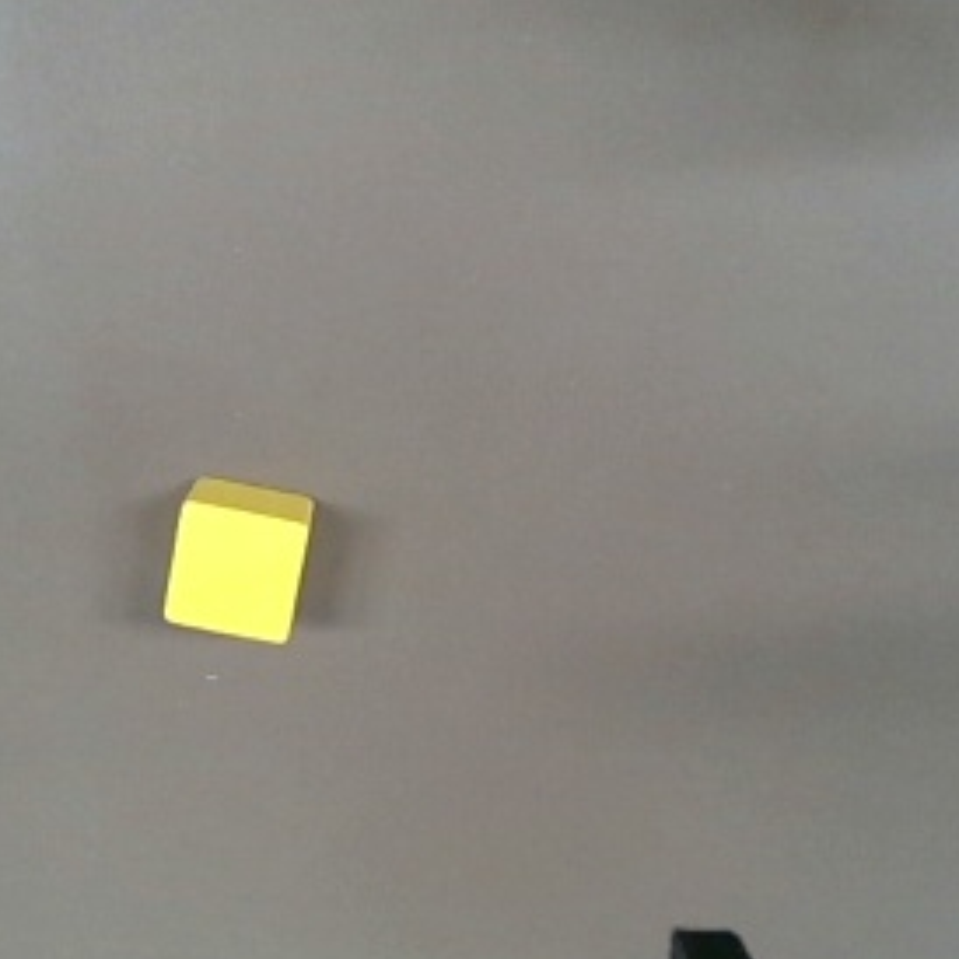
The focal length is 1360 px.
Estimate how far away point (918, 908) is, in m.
0.605
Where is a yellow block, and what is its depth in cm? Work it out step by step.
Position in the image: (243, 537)
Edges: (225, 631), (251, 486)
Apparent span = √((251 − 225)² + (631 − 486)²) = 147 px
True span ≈ 5.9 cm
Depth = focal length × true span / apparent span = 1360 × 5.9 / 147 = 54.6 cm
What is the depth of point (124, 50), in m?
0.534
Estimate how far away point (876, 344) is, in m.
0.556
